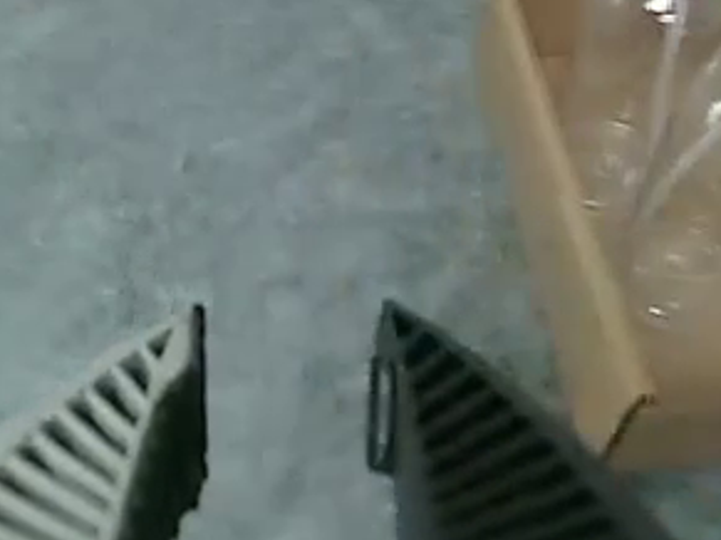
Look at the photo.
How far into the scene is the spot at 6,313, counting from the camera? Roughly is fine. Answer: 32cm
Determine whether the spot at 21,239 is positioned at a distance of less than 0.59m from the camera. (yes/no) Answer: yes
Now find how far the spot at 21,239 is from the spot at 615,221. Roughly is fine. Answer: 18cm
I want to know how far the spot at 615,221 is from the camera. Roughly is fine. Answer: 33cm
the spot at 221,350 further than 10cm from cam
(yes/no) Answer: yes
